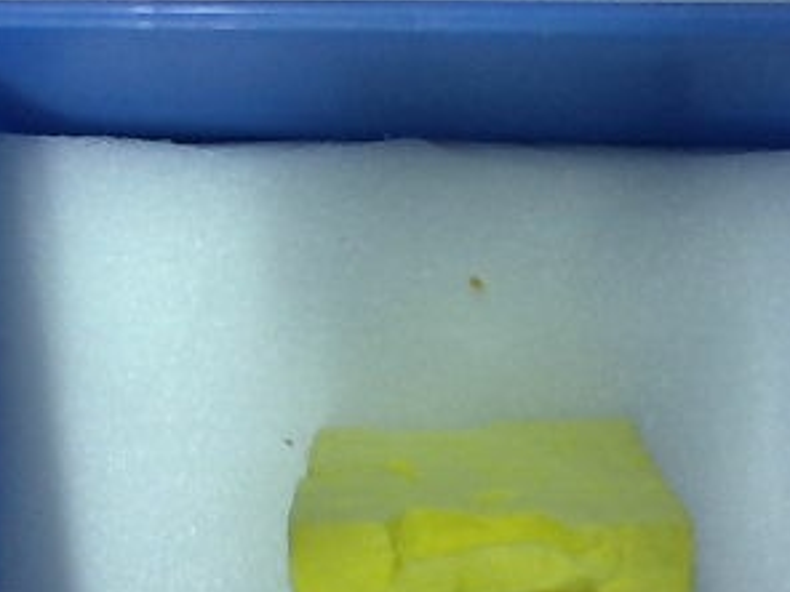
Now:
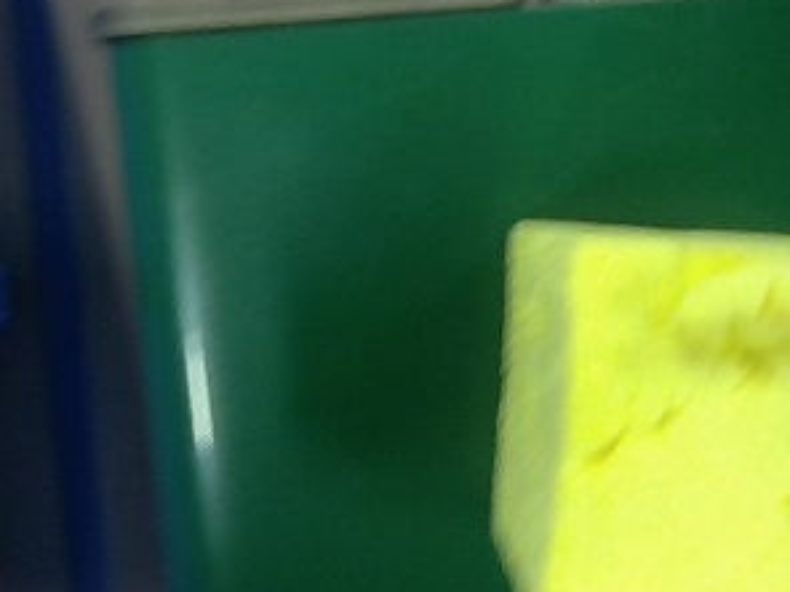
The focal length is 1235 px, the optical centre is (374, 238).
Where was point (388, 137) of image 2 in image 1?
out of view
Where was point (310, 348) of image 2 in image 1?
out of view
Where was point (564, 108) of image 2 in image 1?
out of view
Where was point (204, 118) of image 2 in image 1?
out of view
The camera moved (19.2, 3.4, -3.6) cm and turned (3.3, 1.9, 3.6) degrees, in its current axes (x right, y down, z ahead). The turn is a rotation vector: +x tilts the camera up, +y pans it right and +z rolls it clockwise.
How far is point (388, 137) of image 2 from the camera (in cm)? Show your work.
Match in image 1: out of view, so can't triangulate
Depth by eye ≈ 23.3 cm
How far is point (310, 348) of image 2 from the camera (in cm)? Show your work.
Match in image 1: out of view, so can't triangulate
Depth by eye ≈ 23.7 cm
